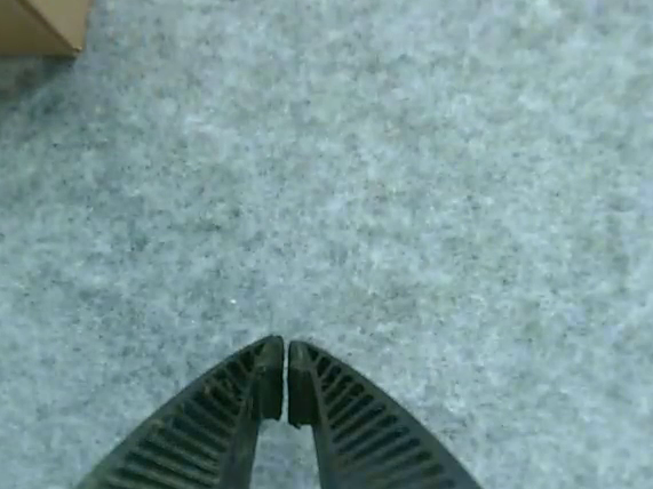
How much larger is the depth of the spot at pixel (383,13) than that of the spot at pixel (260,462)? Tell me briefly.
By about 0.9 in.
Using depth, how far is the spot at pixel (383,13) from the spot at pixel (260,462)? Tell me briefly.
approx 5.2 in
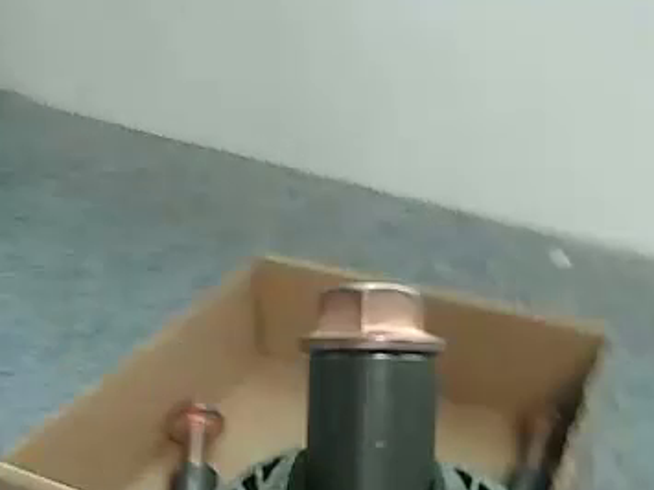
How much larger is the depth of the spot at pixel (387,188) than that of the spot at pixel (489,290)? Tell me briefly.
By about 4.6 in.
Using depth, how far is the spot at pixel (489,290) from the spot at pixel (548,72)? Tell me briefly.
approx 4.9 in
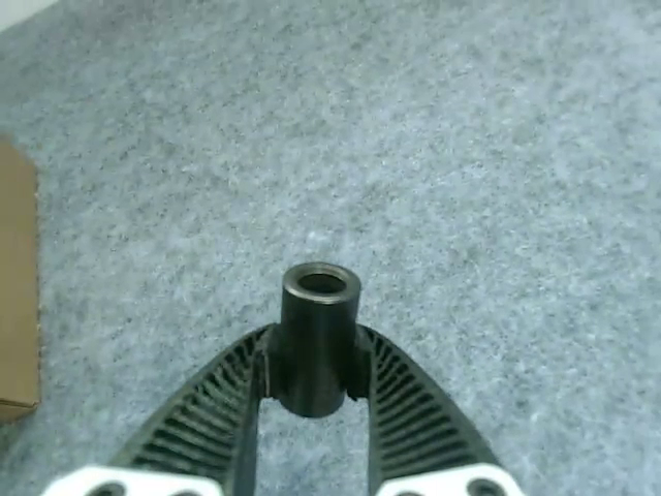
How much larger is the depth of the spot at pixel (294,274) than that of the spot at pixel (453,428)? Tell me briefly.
By about 1.1 in.
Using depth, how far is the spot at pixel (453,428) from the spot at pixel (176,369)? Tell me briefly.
approx 5.4 in
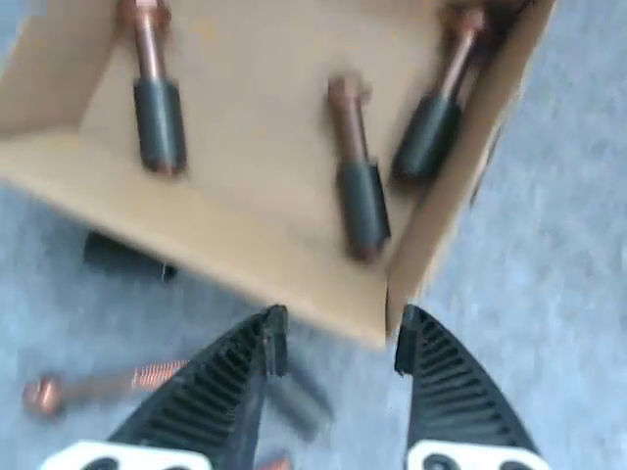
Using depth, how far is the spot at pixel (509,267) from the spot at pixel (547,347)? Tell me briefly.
approx 1.5 in
